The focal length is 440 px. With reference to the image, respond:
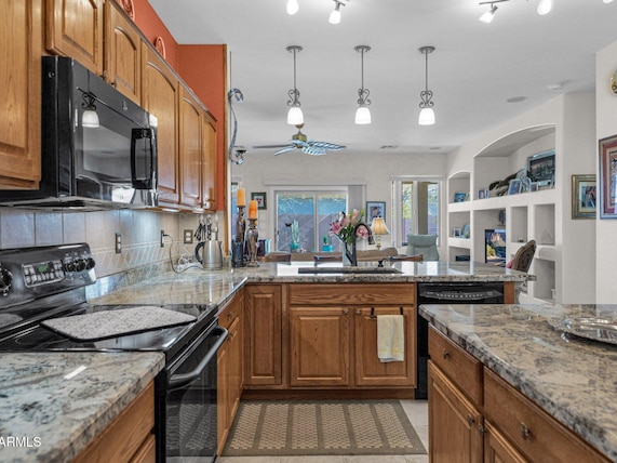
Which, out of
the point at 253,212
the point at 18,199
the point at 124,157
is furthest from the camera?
the point at 253,212

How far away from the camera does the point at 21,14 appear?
1.11m

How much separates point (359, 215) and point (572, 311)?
1799 mm

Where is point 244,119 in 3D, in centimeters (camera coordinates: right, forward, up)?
(-84, 576, 148)

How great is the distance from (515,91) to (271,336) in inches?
145

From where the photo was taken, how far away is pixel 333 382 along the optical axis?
9.37 ft

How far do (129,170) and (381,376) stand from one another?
80.9 inches

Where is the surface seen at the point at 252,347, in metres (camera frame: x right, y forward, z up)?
(-0.37, 2.84, -0.76)

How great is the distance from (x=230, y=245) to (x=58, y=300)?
2.04 meters

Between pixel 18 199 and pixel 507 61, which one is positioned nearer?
pixel 18 199

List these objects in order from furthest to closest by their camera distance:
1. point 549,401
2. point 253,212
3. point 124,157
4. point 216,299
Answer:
point 253,212
point 216,299
point 124,157
point 549,401

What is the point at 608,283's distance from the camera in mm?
3511

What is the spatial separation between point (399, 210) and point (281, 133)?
3.17 metres

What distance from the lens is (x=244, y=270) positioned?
312cm

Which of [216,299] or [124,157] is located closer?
[124,157]

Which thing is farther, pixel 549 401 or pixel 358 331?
pixel 358 331

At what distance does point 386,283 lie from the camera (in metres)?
2.86

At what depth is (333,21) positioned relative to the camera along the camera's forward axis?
267 centimetres

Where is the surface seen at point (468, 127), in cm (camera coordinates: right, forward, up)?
(227, 618, 148)

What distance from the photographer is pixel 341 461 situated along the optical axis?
219 cm

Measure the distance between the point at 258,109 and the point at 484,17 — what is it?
10.4ft

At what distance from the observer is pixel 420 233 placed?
28.8 ft

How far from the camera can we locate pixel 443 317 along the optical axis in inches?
59.3
